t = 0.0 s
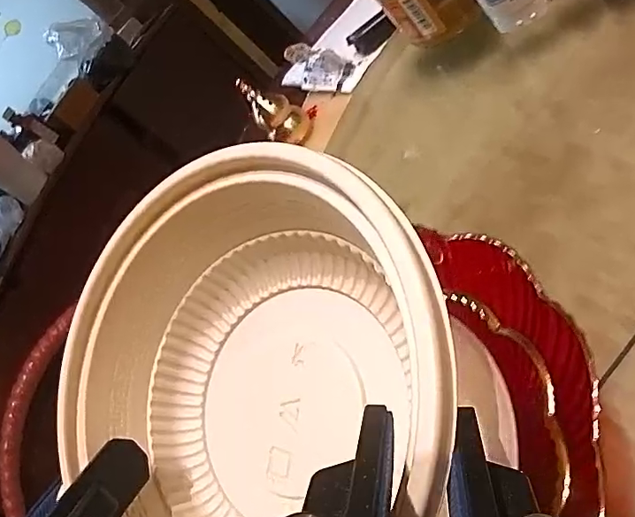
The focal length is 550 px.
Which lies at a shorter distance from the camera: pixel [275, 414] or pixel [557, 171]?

Pixel [275, 414].

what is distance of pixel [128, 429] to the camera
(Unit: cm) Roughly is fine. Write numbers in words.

Nineteen centimetres.

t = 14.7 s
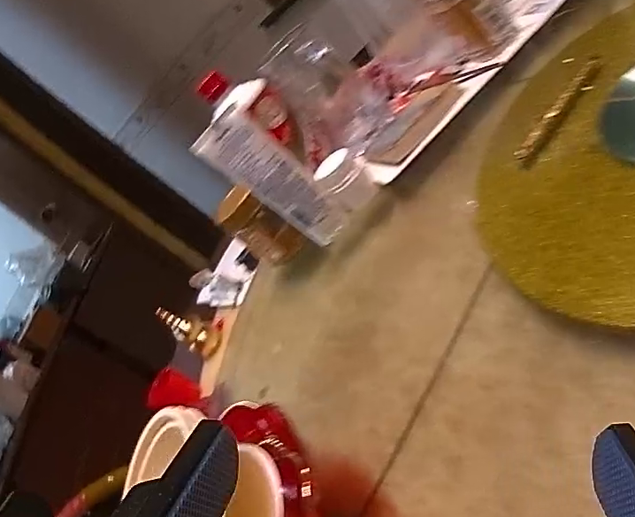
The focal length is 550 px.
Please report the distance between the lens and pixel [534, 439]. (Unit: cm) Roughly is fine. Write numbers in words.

Twenty-six centimetres.

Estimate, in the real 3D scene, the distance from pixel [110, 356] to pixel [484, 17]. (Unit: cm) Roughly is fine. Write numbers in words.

One hundred twenty-four centimetres.

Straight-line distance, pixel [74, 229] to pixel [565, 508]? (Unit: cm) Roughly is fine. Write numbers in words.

One hundred sixty-seven centimetres.

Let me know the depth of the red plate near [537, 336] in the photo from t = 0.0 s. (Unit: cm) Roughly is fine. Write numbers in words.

Sixteen centimetres.

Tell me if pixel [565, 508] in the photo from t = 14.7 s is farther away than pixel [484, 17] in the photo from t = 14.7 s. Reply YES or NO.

NO.

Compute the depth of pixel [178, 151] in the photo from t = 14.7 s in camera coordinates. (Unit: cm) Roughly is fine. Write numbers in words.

One hundred ninety-eight centimetres.

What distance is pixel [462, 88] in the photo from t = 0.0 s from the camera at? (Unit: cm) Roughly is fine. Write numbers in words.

Thirty-seven centimetres.

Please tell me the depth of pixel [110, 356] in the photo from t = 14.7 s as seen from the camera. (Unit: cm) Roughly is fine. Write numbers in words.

One hundred thirty-seven centimetres.

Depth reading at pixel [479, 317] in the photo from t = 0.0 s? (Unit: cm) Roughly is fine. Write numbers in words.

Eighteen centimetres.

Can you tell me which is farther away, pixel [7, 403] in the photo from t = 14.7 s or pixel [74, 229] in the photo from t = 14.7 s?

Pixel [74, 229] in the photo from t = 14.7 s.

